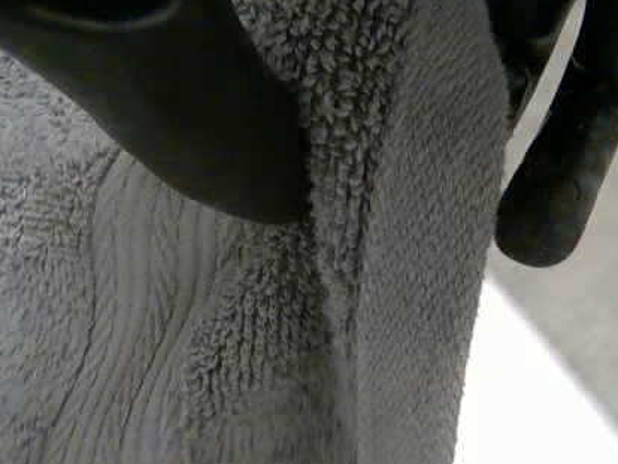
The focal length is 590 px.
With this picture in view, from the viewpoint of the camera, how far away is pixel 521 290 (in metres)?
0.63

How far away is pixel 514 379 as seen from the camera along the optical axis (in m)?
0.54

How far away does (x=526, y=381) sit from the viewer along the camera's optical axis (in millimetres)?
553

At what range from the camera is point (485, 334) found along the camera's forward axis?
573mm

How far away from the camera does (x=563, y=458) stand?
499 millimetres

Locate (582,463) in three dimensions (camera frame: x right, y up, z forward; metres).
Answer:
(0.251, -0.212, 0.509)

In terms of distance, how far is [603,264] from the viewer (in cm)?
57.6

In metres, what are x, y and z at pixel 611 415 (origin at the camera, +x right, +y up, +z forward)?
(0.315, -0.191, 0.579)

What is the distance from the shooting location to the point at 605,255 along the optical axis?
1.886 ft

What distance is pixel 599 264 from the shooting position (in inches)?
22.82

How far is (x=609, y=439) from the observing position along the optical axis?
55.9 cm

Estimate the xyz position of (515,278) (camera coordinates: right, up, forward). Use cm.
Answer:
(23.0, -5.1, 63.7)
